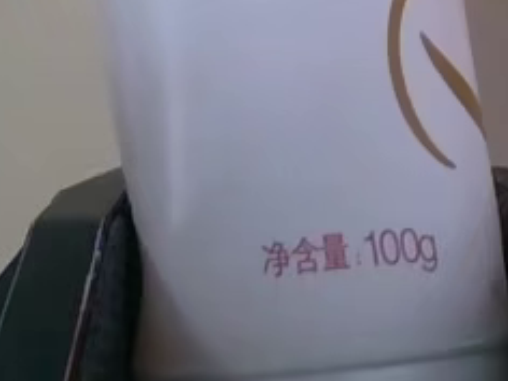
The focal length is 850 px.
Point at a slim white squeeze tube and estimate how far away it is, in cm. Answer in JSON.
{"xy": [323, 351], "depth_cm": 7.1}
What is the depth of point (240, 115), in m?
0.077
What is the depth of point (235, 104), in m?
0.077
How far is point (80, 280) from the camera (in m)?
0.071
